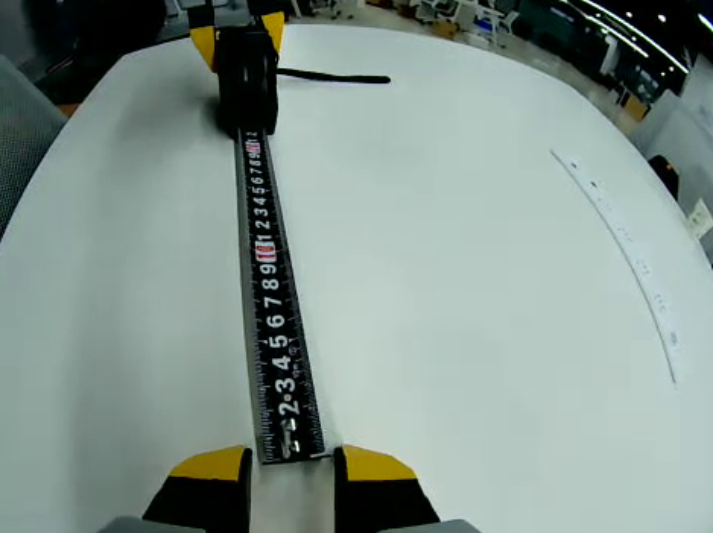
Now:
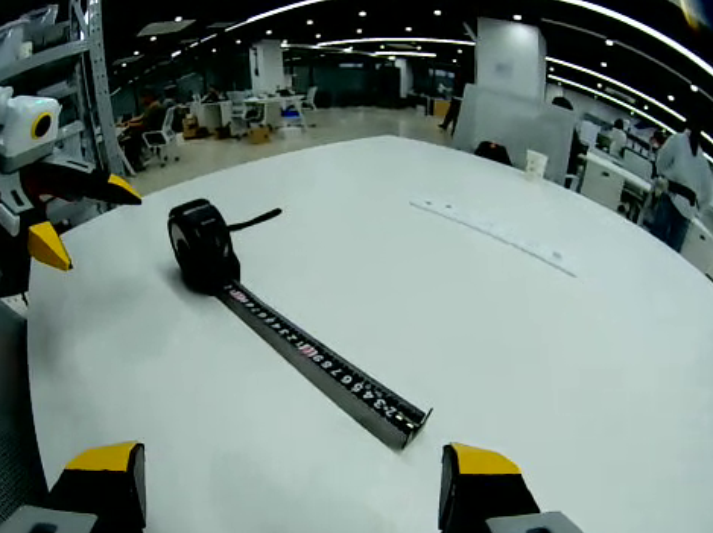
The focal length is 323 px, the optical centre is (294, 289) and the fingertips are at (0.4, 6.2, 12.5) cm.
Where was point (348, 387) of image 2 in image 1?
[267, 336]
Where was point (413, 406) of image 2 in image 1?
[318, 422]
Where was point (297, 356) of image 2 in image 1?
[247, 253]
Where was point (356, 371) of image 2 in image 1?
[296, 316]
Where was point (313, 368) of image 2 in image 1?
[249, 281]
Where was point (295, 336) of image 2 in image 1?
[269, 224]
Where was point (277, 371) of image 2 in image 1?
[225, 262]
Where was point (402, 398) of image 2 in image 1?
[315, 398]
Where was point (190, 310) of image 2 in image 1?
[200, 148]
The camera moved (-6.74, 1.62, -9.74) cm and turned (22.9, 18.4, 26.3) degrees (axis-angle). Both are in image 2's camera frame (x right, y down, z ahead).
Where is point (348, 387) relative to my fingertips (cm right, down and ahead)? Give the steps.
Same point in image 1: (267, 336)
Lens distortion: small
Without the rotation = (267, 336) rotated by (-22.9, -18.4, -26.3) degrees = (210, 528)
Parallax in y = 528 - 387 = 141 px
Pixels from centre = 528 - 289 = 239 px
Depth = (focal length × move down - pixels from centre × move ahead) / parallax = (323 × 1.62 - 239 × (-9.74)) / 141 = (523.26 - (-2327.86)) / 141 = 2851.12 / 141 = 20.2 cm
Right of the camera ≈ 3.6 cm
Down from the camera ≈ 6.4 cm
From the fingertips = (right, down, depth) - fingertips = (3.6, 6.4, 20.2) - (0.4, 6.2, 12.5) = (3.2, 0.2, 7.7) cm
Would the fingertips close on that exact spot? no
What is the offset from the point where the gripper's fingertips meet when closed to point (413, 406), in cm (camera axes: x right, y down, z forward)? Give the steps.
Same point in image 1: (318, 422)
Lens distortion: significant, but it mostly cancels in the depth
Without the rotation = (318, 422) rotated by (-22.9, -18.4, -26.3) degrees = (317, 600)
Parallax in y = 600 - 406 = 194 px
Pixels from centre = 600 - 289 = 311 px
Depth = (focal length × move down - pixels from centre × move ahead) / parallax = (323 × 1.62 - 311 × (-9.74)) / 194 = (523.26 - (-3029.14)) / 194 = 3552.4 / 194 = 18.3 cm
Right of the camera ≈ 7.5 cm
Down from the camera ≈ 7.3 cm
From the fingertips = (right, down, depth) - fingertips = (7.5, 7.3, 18.3) - (0.4, 6.2, 12.5) = (7.1, 1.1, 5.8) cm
Would the fingertips close on that exact spot? no
